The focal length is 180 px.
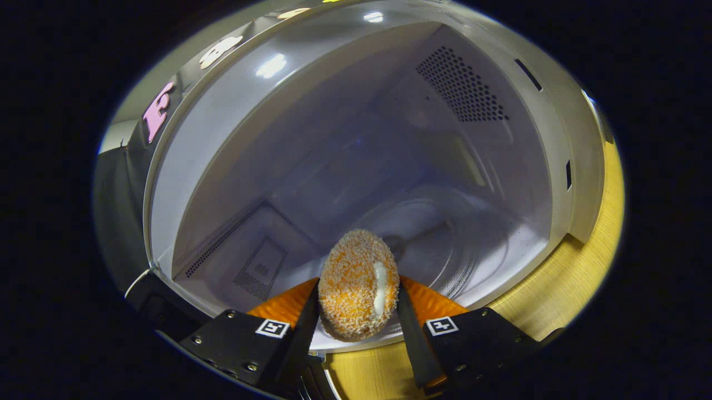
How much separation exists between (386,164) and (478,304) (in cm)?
29.2

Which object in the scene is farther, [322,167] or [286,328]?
[322,167]

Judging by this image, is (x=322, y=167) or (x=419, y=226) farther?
(x=322, y=167)

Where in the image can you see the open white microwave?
[356, 139]

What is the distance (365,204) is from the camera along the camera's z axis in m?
0.354

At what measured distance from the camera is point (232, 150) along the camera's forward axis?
9.8 cm

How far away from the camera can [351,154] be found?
32.3 cm

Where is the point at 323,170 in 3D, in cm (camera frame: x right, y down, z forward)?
(-6.4, -7.3, 33.4)

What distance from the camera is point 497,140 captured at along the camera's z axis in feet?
0.279

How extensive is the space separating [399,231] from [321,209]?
18.2 cm

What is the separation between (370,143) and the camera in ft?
1.024

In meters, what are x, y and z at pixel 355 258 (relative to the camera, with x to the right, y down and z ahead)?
(-0.001, 0.043, 0.119)

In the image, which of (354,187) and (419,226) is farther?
(354,187)

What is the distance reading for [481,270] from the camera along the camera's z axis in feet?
0.387

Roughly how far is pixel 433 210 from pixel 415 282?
138mm

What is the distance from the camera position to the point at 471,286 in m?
0.115

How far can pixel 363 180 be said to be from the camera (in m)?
0.343

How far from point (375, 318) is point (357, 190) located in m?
0.281
